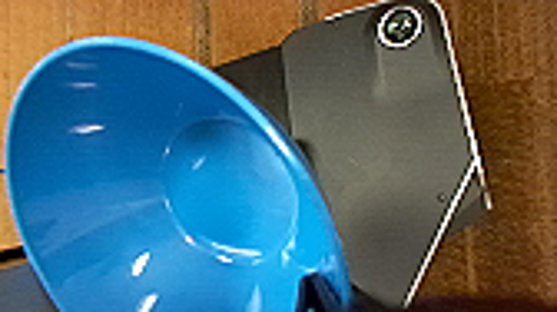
Q1. Tell me the distance between the camera and the blue bowl seen at (157, 184). I need it in centimeters.
A1. roughly 18.0 centimetres

Q2. Is pixel (535, 267) nearer the camera than pixel (250, 257), or is it the reverse?
A2. pixel (250, 257)

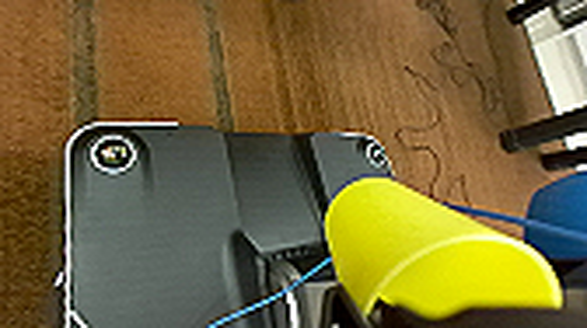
Q3. Tell me the distance between the camera and the yellow bowl seen at (421, 249). I need it in centimeters.
A3. roughly 13.1 centimetres

Q4. Is pixel (228, 68) nearer the camera than pixel (508, 106), or is it the reverse?
A4. pixel (228, 68)

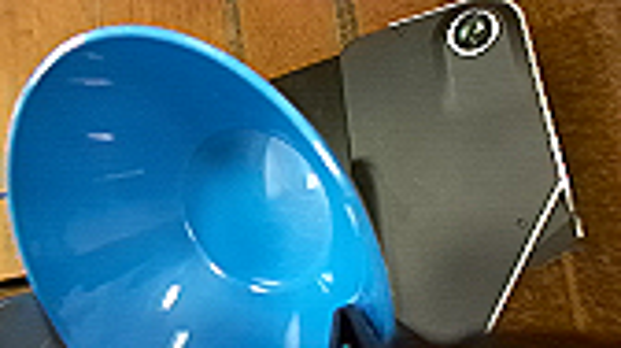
Q5. Tell me the distance between the camera and the glossy blue bowl seen at (186, 194). I need it in centimeters.
A5. roughly 17.5 centimetres

Q6. Is pixel (279, 227) nearer the camera than pixel (149, 46), or is it the reverse?
A6. pixel (149, 46)

